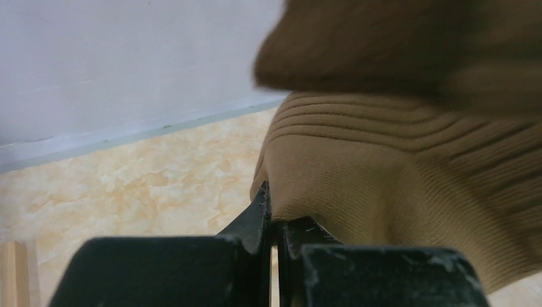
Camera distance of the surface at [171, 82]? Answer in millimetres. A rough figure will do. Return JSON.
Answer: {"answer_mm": 431}
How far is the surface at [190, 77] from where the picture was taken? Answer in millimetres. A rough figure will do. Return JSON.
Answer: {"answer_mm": 441}
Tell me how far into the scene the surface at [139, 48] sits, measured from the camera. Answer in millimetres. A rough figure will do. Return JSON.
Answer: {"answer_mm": 368}
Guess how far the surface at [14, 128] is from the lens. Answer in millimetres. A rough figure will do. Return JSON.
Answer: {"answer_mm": 366}
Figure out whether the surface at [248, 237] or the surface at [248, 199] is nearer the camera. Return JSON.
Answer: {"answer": "surface at [248, 237]"}
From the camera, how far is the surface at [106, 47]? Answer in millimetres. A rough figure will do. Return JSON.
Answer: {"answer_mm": 348}
